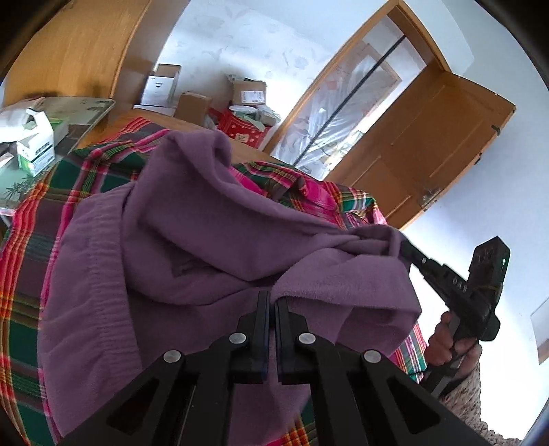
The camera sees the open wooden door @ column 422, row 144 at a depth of 43.7 inches.
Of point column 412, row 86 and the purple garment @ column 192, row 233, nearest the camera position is the purple garment @ column 192, row 233.
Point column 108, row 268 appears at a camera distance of 4.4 inches.
